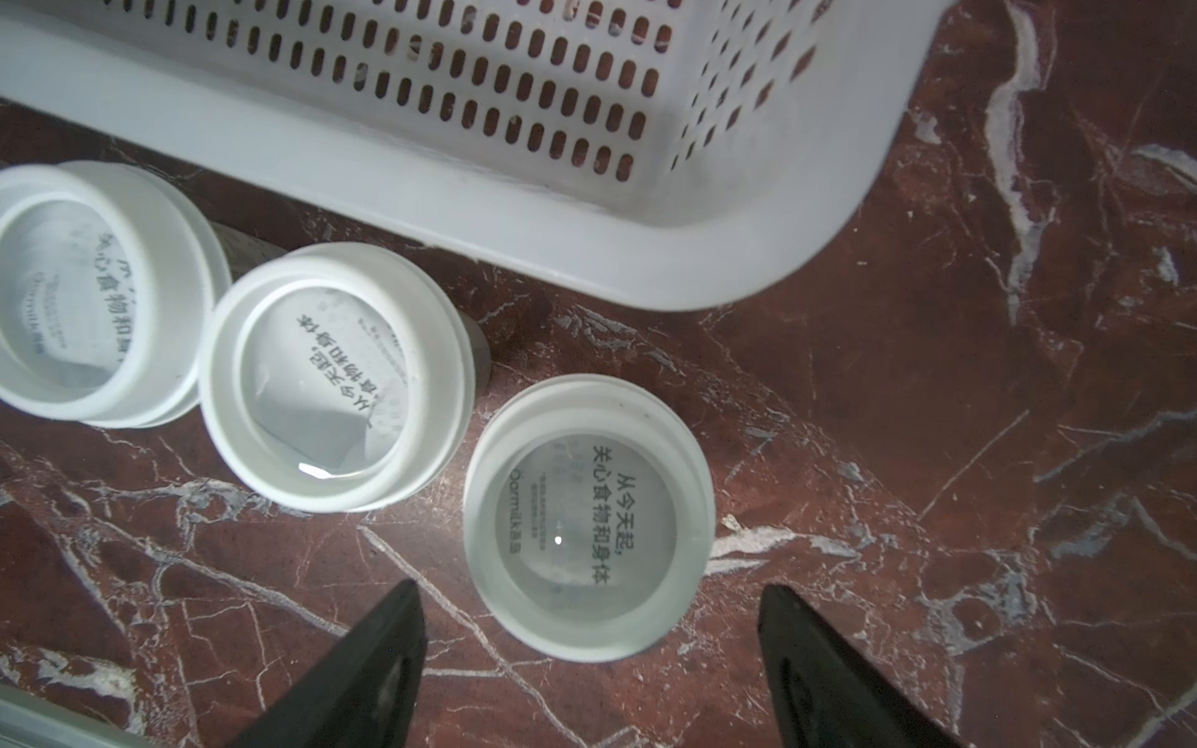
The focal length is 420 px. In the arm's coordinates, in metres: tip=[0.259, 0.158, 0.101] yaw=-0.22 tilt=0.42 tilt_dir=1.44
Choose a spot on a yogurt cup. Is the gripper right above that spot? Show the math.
Yogurt cup: pixel (588, 479)
Where the gripper would land: (594, 551)
Gap right in the picture ≈ -0.001 m
Gap up in the picture ≈ 0.020 m
Picture right, in the arm's axes = (cos(yaw), sin(yaw)) = (cos(-0.22), sin(-0.22)) = (0.976, -0.218)
Picture up, in the arm's axes = (-sin(yaw), cos(yaw)) = (0.218, 0.976)
Move = gap right × picture right + gap up × picture up = -0.001 × (0.976, -0.218) + 0.020 × (0.218, 0.976) = (0.003, 0.020) m
Target = tip + move = (0.259, 0.158) + (0.003, 0.020) = (0.262, 0.178) m
Distance to move = √(0.003² + 0.020²) = 0.02022 m
Lined up (within 0.02 m)? 0.02022 ≥ 0.02, so no
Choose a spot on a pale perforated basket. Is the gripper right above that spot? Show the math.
Pale perforated basket: pixel (642, 151)
Where the gripper would land: (594, 551)
Gap right in the picture ≈ 0.018 m
Gap up in the picture ≈ 0.128 m
Picture right, in the arm's axes = (cos(yaw), sin(yaw)) = (cos(-0.22), sin(-0.22)) = (0.976, -0.218)
Picture up, in the arm's axes = (-sin(yaw), cos(yaw)) = (0.218, 0.976)
Move = gap right × picture right + gap up × picture up = 0.018 × (0.976, -0.218) + 0.128 × (0.218, 0.976) = (0.045, 0.121) m
Target = tip + move = (0.259, 0.158) + (0.045, 0.121) = (0.304, 0.279) m
Distance to move = √(0.045² + 0.121²) = 0.129 m
Lined up (within 0.02 m)? 0.129 ≥ 0.02, so no
